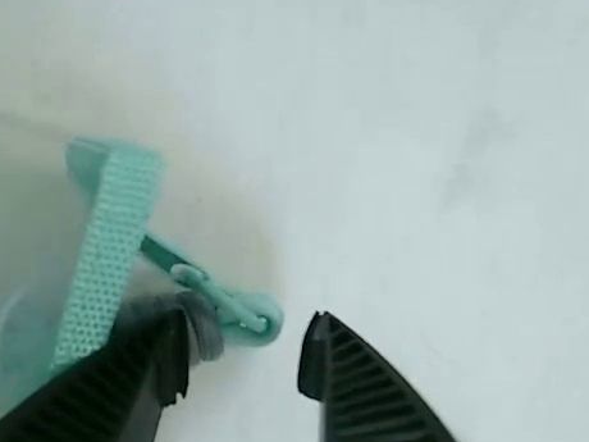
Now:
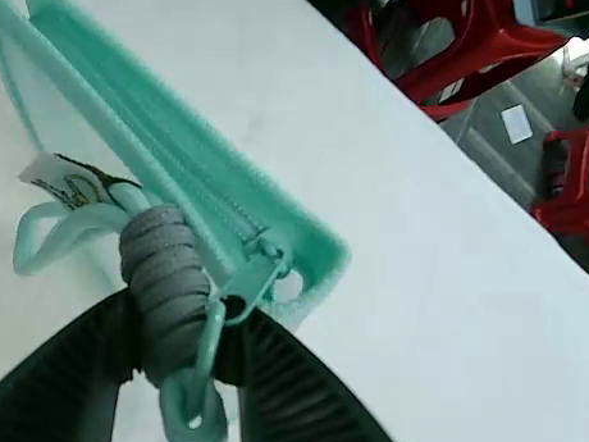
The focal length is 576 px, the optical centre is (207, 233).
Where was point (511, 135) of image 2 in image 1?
out of view
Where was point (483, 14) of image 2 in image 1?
out of view
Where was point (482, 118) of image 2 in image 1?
out of view
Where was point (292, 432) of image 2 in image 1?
on the gripper
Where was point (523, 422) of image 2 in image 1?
out of view
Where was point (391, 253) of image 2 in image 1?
out of view
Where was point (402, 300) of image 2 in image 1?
out of view
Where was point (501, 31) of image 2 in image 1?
out of view
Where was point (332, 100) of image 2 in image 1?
out of view
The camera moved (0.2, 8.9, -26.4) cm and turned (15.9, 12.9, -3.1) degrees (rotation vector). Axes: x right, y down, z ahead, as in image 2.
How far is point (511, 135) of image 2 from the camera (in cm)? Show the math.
In image 1: out of view, so can't triangulate
Depth by eye ≈ 165.7 cm
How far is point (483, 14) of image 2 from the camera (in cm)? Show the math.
In image 1: out of view, so can't triangulate
Depth by eye ≈ 109.0 cm
